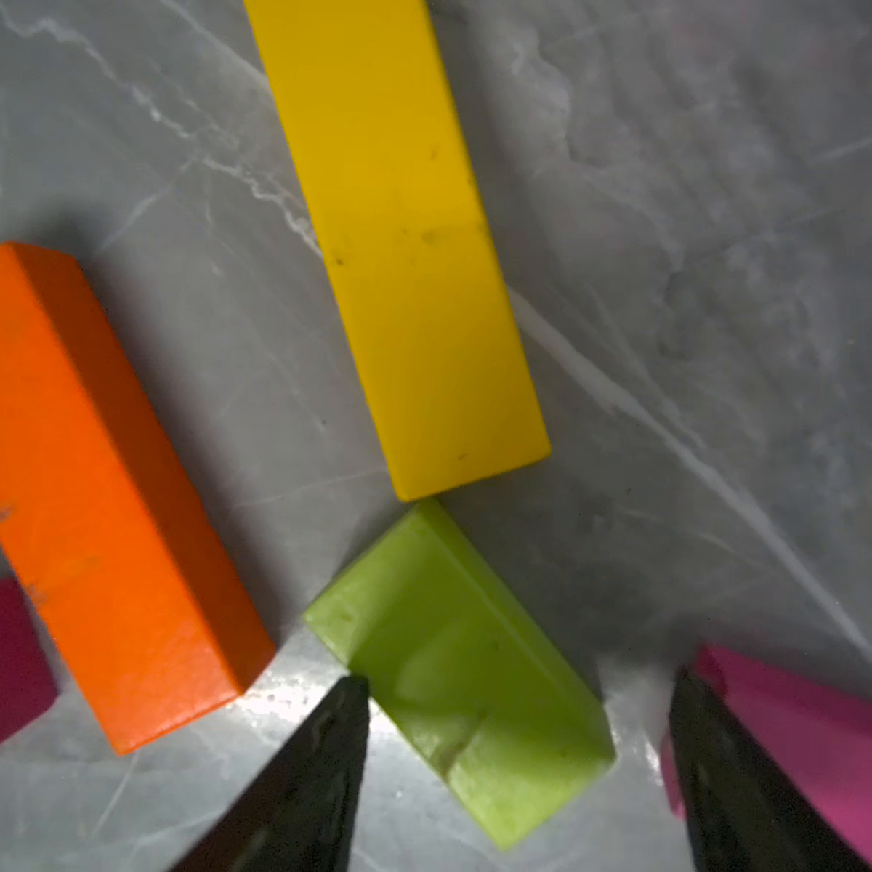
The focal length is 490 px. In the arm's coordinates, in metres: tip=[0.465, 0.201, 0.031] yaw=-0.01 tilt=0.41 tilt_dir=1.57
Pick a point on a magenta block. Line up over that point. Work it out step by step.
Magenta block: at (843, 764)
Going straight down, the gripper lands at: (501, 706)
Offset right in the image ~ 0.068 m
Offset up in the image ~ -0.011 m
Image right, in the arm's axes = (cos(yaw), sin(yaw)) = (cos(-0.01), sin(-0.01)) = (1.000, -0.010)
Image up, in the arm's axes = (-sin(yaw), cos(yaw)) = (0.010, 1.000)
Move = offset right * image right + offset up * image up = 0.068 * (1.000, -0.010) + (-0.011) * (0.010, 1.000) = (0.068, -0.012) m
New position = tip + move = (0.465, 0.201) + (0.068, -0.012) = (0.533, 0.189) m
Length of the move = sqrt(0.068**2 + (-0.012)**2) = 0.069 m
Lined up to begin with (within 0.02 m)? 0.069 >= 0.02, so no
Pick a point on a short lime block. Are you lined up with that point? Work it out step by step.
Short lime block: at (450, 650)
Going straight down, the gripper lands at: (501, 706)
Offset right in the image ~ -0.009 m
Offset up in the image ~ 0.011 m
Image right, in the arm's axes = (cos(yaw), sin(yaw)) = (cos(-0.01), sin(-0.01)) = (1.000, -0.010)
Image up, in the arm's axes = (-sin(yaw), cos(yaw)) = (0.010, 1.000)
Move = offset right * image right + offset up * image up = -0.009 * (1.000, -0.010) + 0.011 * (0.010, 1.000) = (-0.009, 0.011) m
New position = tip + move = (0.465, 0.201) + (-0.009, 0.011) = (0.456, 0.212) m
Length of the move = sqrt((-0.009)**2 + 0.011**2) = 0.014 m
Lined up (within 0.02 m)? 0.014 < 0.02, so yes
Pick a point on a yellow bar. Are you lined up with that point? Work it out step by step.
Yellow bar: at (397, 249)
Going straight down, the gripper lands at: (501, 706)
Offset right in the image ~ -0.019 m
Offset up in the image ~ 0.081 m
Image right, in the arm's axes = (cos(yaw), sin(yaw)) = (cos(-0.01), sin(-0.01)) = (1.000, -0.010)
Image up, in the arm's axes = (-sin(yaw), cos(yaw)) = (0.010, 1.000)
Move = offset right * image right + offset up * image up = -0.019 * (1.000, -0.010) + 0.081 * (0.010, 1.000) = (-0.018, 0.081) m
New position = tip + move = (0.465, 0.201) + (-0.018, 0.081) = (0.447, 0.282) m
Length of the move = sqrt((-0.018)**2 + 0.081**2) = 0.083 m
Lined up (within 0.02 m)? 0.083 >= 0.02, so no
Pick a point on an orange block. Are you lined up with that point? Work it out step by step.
Orange block: at (64, 490)
Going straight down, the gripper lands at: (501, 706)
Offset right in the image ~ -0.084 m
Offset up in the image ~ 0.039 m
Image right, in the arm's axes = (cos(yaw), sin(yaw)) = (cos(-0.01), sin(-0.01)) = (1.000, -0.010)
Image up, in the arm's axes = (-sin(yaw), cos(yaw)) = (0.010, 1.000)
Move = offset right * image right + offset up * image up = -0.084 * (1.000, -0.010) + 0.039 * (0.010, 1.000) = (-0.084, 0.040) m
New position = tip + move = (0.465, 0.201) + (-0.084, 0.040) = (0.381, 0.241) m
Length of the move = sqrt((-0.084)**2 + 0.040**2) = 0.093 m
Lined up (within 0.02 m)? 0.093 >= 0.02, so no
